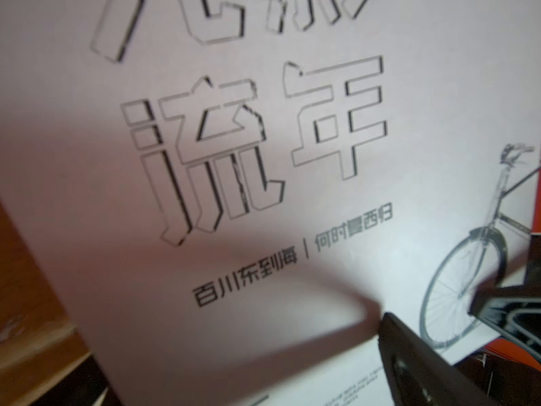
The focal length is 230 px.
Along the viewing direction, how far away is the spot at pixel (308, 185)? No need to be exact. 68 mm
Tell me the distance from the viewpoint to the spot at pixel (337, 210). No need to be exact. 73 mm
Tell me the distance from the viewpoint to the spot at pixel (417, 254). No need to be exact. 94 mm
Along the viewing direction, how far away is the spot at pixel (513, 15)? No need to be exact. 81 mm
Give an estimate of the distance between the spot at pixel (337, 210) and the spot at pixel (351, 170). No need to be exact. 12 mm
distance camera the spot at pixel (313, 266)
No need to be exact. 77 mm
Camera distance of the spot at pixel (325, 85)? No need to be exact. 61 mm
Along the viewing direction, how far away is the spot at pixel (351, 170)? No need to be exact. 71 mm
